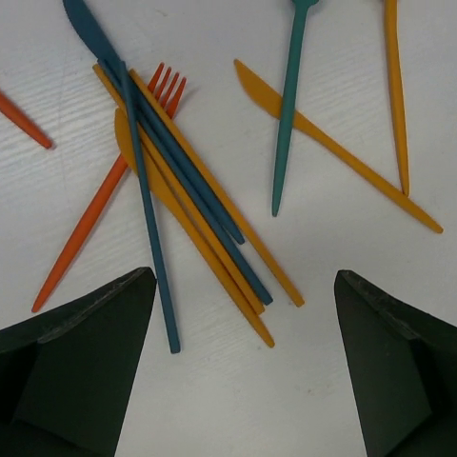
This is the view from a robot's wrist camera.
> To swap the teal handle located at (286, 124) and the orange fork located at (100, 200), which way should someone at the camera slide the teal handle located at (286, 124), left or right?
Left.
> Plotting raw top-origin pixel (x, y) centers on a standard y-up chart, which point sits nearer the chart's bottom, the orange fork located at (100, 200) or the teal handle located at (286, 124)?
The teal handle.
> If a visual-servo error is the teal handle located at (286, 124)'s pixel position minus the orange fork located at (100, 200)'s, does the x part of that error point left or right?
Right.
